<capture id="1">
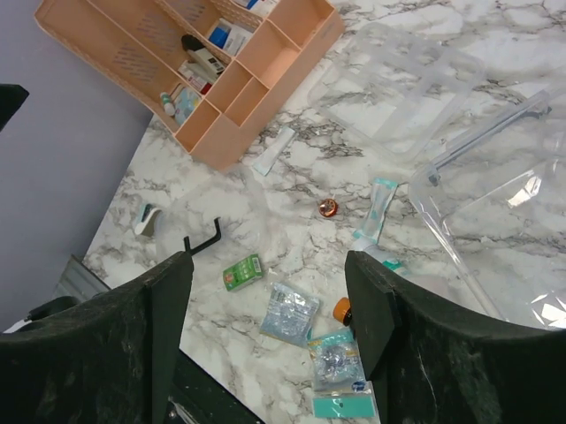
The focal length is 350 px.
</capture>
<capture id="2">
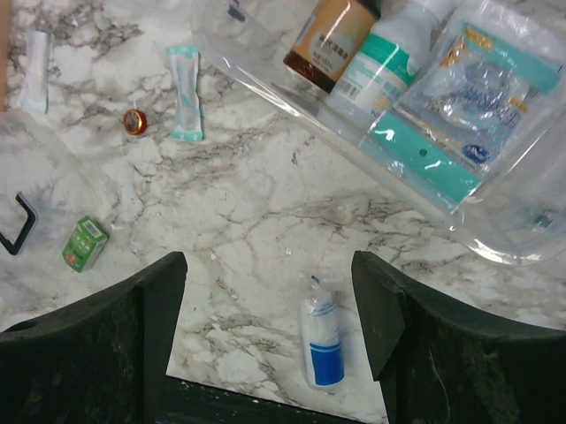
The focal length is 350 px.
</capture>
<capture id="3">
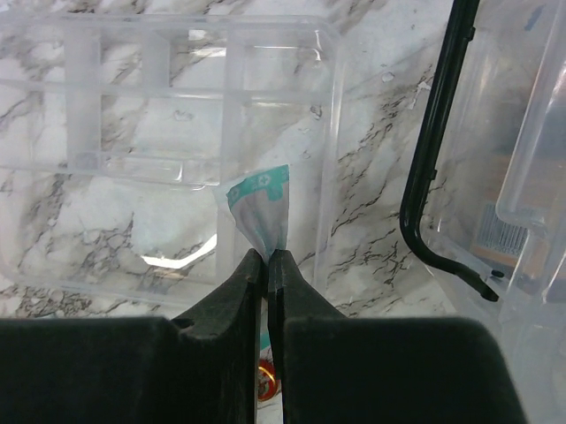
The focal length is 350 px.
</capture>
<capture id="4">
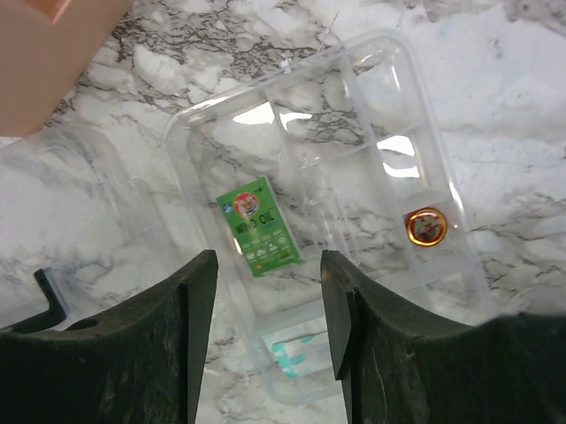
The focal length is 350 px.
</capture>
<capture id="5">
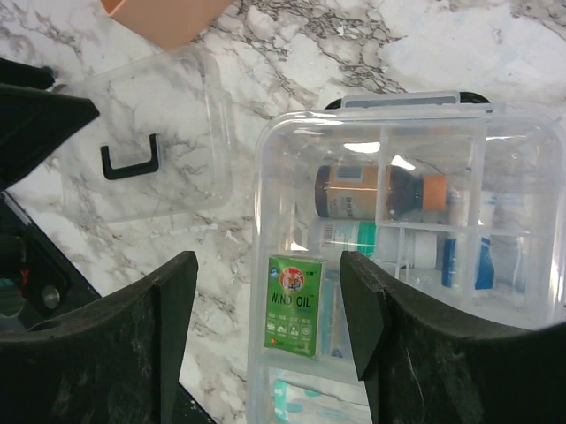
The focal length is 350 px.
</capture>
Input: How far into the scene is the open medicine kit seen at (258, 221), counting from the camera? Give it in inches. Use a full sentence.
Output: The open medicine kit seen at (258, 221) appears at a camera distance of 8.3 inches.
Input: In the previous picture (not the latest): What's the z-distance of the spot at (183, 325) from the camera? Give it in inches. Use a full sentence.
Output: Measured from the camera, the spot at (183, 325) is 3.8 inches away.
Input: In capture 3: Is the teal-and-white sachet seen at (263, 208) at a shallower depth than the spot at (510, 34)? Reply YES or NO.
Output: YES
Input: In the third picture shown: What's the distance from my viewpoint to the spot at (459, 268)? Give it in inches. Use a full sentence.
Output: The range from the camera to the spot at (459, 268) is 4.6 inches.
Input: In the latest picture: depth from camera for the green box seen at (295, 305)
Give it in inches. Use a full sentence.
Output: From where the picture was taken, the green box seen at (295, 305) is about 8.1 inches away.
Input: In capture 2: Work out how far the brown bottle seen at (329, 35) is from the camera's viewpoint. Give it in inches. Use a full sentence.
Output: Seen from the camera, the brown bottle seen at (329, 35) lies at a depth of 9.3 inches.
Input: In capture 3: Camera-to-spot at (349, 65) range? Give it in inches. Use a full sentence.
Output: The camera depth at the spot at (349, 65) is 7.4 inches.
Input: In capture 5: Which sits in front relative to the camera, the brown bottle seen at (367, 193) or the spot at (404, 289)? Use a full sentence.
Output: Looking at the brown bottle seen at (367, 193) and the spot at (404, 289), the camera sits closer to the spot at (404, 289).
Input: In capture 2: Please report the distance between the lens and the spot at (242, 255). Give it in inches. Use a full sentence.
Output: Measured from the camera, the spot at (242, 255) is 13.5 inches away.
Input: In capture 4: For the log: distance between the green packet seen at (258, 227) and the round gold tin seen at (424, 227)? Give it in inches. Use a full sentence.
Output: In the real scene, the green packet seen at (258, 227) and the round gold tin seen at (424, 227) are separated by 4.2 inches, point to point.
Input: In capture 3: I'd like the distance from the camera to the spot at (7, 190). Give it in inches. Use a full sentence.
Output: The spot at (7, 190) appears at a camera distance of 9.2 inches.
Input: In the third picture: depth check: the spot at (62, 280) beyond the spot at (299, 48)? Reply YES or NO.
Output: YES
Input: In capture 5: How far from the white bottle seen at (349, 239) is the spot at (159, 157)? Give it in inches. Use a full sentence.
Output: Going straight from the spot at (159, 157) to the white bottle seen at (349, 239) covers 8.7 inches.
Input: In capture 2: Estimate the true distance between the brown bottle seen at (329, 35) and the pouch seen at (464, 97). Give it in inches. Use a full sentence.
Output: The real-world distance between the brown bottle seen at (329, 35) and the pouch seen at (464, 97) is approximately 3.8 inches.
